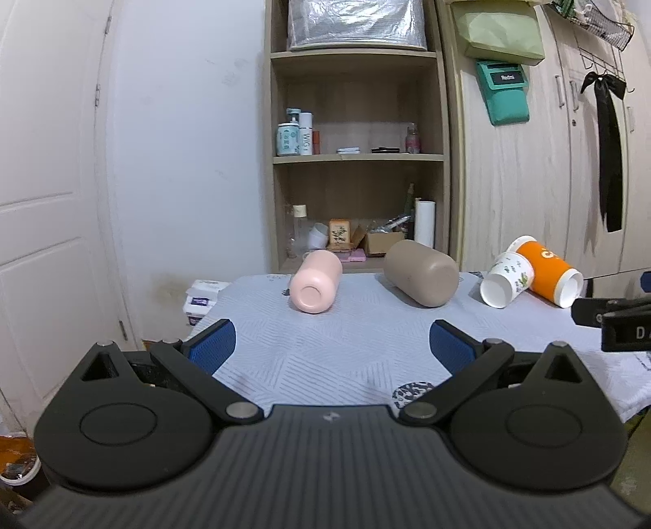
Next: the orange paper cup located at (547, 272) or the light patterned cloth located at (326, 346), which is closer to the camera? That would be the light patterned cloth.
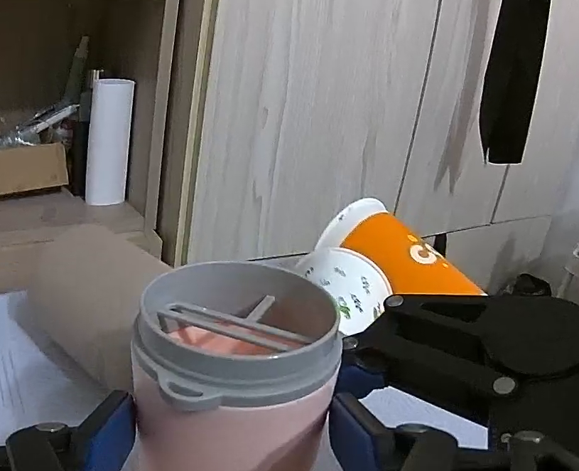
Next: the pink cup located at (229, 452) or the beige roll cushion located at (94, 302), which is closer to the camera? That would be the pink cup.
